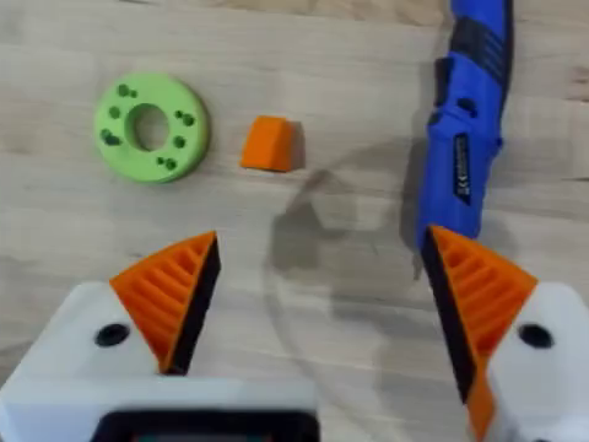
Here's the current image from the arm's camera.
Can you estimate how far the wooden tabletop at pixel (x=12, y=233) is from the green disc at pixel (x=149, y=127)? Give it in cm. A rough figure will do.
about 16 centimetres
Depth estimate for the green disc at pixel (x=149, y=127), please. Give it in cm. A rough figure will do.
about 38 centimetres
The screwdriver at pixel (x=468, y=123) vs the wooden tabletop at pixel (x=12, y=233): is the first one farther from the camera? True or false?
false
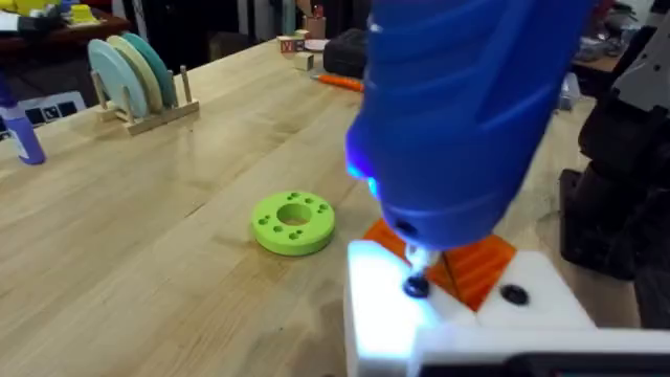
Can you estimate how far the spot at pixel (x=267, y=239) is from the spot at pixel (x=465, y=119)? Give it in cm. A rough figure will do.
about 31 centimetres
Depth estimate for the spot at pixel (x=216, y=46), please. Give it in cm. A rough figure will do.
about 231 centimetres
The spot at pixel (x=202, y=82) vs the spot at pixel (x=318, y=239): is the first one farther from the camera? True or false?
true
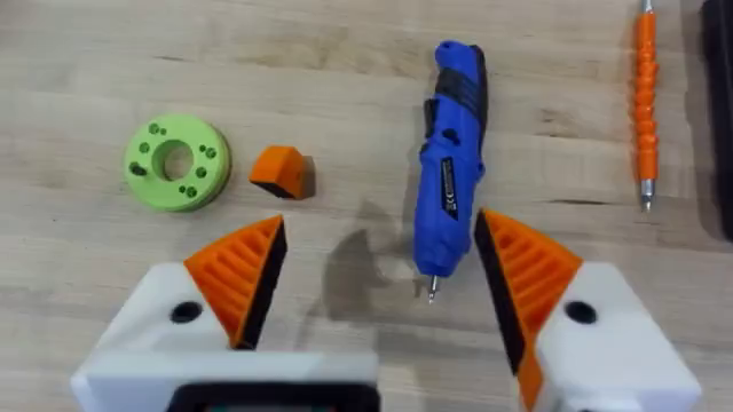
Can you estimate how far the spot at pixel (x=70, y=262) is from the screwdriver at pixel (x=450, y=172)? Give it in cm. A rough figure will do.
about 35 centimetres
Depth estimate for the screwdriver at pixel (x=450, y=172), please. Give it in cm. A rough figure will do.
about 34 centimetres
